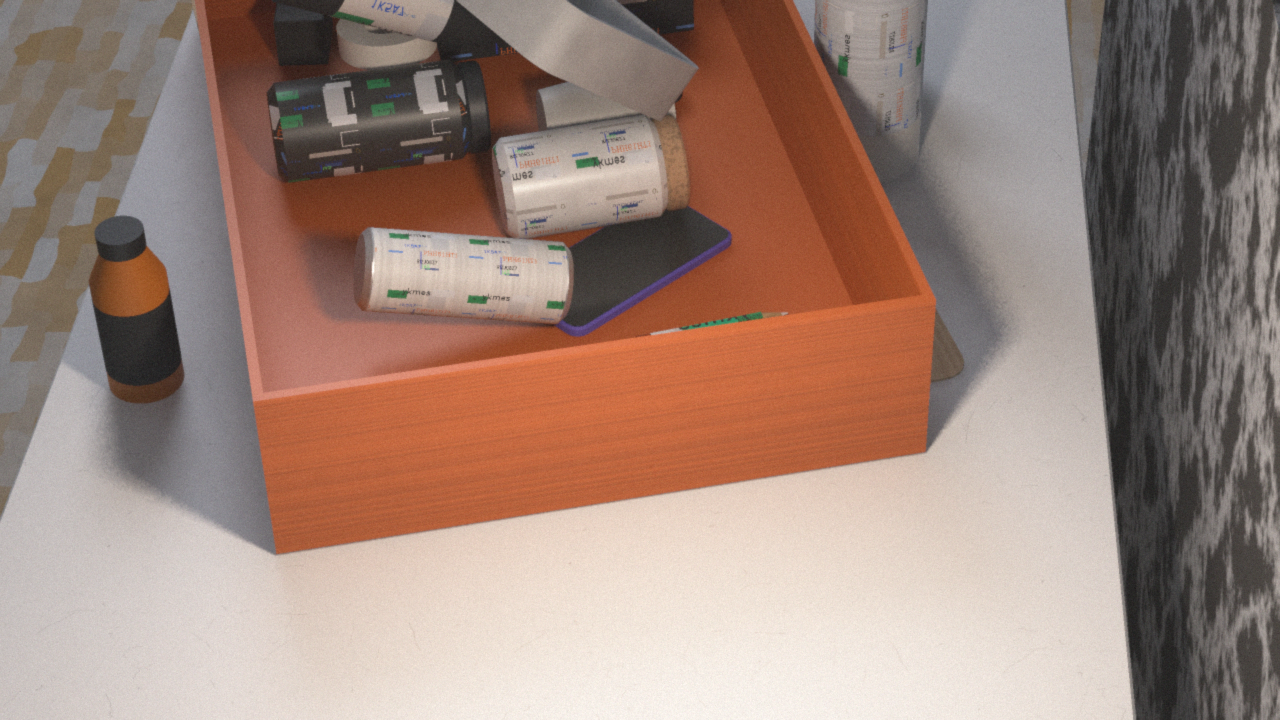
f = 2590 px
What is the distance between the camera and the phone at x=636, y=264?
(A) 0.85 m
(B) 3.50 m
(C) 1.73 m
C
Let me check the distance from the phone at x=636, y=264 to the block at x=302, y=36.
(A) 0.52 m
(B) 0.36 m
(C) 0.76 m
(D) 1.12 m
B
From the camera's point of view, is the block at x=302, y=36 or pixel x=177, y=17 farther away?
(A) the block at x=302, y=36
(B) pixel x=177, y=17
B
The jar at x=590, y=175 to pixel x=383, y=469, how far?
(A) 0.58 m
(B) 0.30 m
B
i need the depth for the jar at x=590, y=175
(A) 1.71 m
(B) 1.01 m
A
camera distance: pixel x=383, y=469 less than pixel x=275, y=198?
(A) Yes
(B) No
A
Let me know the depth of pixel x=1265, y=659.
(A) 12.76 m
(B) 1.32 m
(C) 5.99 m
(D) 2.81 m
B
